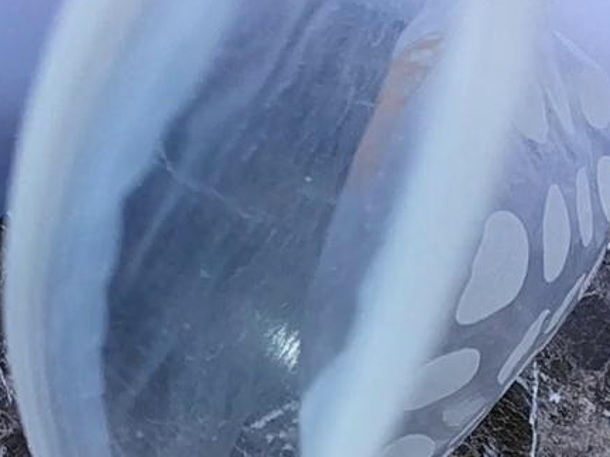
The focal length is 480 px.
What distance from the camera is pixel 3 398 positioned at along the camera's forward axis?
39.4cm

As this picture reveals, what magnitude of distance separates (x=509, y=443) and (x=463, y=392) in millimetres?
51

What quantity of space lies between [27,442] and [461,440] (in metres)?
0.375

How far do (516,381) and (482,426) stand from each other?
4.2cm

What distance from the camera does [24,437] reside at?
36.7cm

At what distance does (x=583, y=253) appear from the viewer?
35.2 centimetres

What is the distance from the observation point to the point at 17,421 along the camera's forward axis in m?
0.378

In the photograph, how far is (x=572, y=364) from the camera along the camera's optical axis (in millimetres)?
313

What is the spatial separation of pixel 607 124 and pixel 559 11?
0.116m

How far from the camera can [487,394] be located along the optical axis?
1.028 ft

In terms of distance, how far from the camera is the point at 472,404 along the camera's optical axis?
12.23 inches

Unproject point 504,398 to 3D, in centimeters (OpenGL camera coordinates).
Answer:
(14.5, -11.9, -31.2)

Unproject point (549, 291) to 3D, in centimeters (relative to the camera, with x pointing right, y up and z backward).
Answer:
(18.9, -4.5, -33.8)

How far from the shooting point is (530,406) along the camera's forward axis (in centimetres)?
30.4

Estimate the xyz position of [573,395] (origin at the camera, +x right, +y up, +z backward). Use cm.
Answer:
(19.7, -11.7, -30.0)

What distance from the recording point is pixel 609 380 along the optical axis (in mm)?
299
